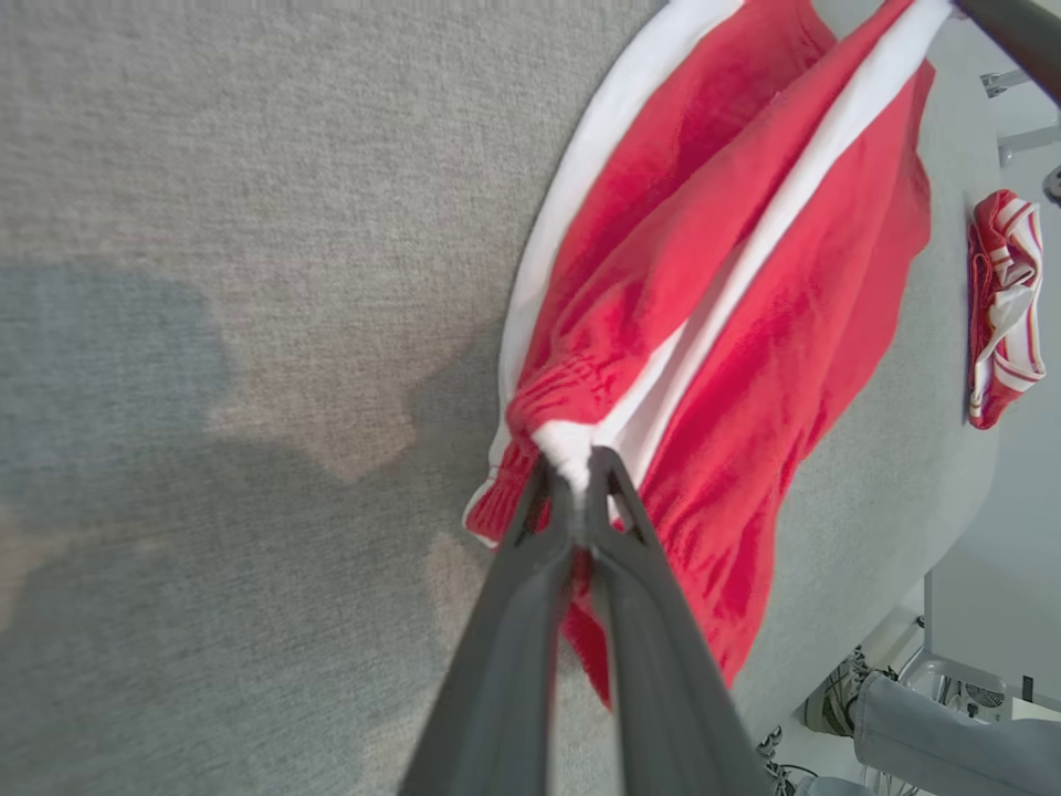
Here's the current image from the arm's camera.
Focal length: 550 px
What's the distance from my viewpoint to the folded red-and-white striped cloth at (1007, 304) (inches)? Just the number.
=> 17.2
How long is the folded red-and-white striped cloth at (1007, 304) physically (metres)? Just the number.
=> 0.183
